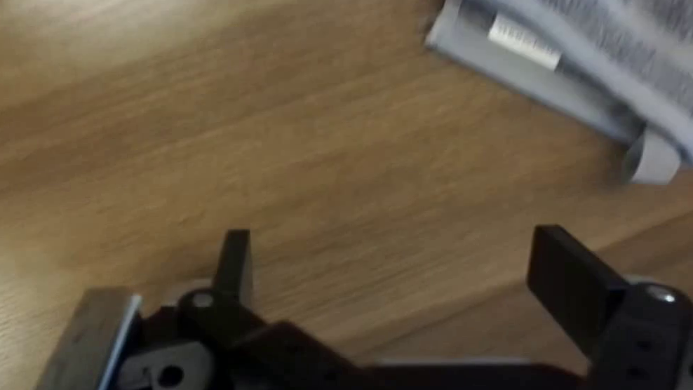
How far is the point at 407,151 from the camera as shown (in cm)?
28.0

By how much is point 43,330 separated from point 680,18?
36.9 centimetres

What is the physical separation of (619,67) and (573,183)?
66mm

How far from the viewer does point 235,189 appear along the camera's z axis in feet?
0.888

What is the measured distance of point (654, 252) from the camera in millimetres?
314

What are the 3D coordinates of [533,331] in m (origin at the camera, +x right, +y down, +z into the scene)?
(0.110, 0.081, 0.316)

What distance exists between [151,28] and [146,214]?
0.312 ft

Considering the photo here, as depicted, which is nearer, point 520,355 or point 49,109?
point 49,109

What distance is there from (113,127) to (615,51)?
0.253m

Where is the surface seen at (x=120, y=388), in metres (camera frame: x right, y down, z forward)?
(-0.040, 0.035, 0.089)

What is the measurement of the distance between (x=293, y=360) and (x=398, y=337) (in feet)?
0.739

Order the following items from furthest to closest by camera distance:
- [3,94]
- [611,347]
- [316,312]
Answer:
1. [316,312]
2. [3,94]
3. [611,347]

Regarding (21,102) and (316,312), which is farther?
(316,312)

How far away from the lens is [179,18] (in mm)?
247

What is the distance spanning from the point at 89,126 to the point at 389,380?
222 mm

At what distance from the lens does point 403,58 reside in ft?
0.880

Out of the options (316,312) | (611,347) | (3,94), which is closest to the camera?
(611,347)

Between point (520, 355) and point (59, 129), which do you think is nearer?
point (59, 129)

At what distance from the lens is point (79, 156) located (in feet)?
0.835

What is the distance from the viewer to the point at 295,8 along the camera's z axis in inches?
10.04

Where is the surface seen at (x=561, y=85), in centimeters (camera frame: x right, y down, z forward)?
(11.1, -5.7, 27.7)

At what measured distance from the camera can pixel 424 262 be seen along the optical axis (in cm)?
29.6

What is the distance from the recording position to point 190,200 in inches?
10.56
